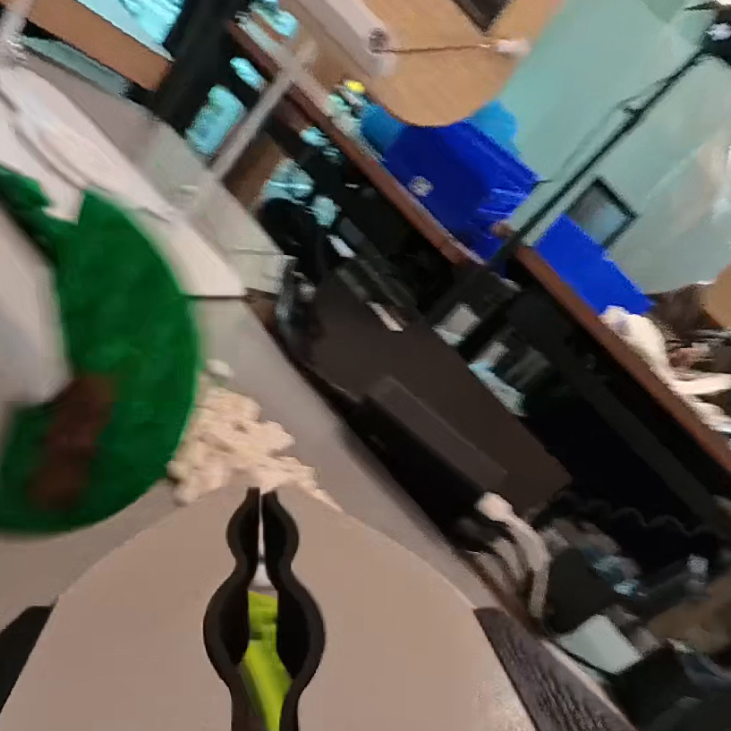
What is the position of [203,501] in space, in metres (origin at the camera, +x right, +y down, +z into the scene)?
(-0.027, 0.023, 0.115)

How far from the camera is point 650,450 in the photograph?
63.71 inches

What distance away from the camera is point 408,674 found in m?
0.081

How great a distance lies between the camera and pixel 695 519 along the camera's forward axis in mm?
1592

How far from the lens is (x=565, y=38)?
13.157ft

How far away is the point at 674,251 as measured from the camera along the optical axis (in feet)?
12.494

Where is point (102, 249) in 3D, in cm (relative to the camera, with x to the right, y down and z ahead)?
(-4.7, -1.9, 13.0)

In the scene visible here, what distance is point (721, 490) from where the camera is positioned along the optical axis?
5.538 ft

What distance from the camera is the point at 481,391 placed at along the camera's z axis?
1.936 ft

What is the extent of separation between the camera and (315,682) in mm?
78

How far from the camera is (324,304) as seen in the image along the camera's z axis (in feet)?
2.030

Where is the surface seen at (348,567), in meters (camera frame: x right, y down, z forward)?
(-0.002, 0.029, 0.100)
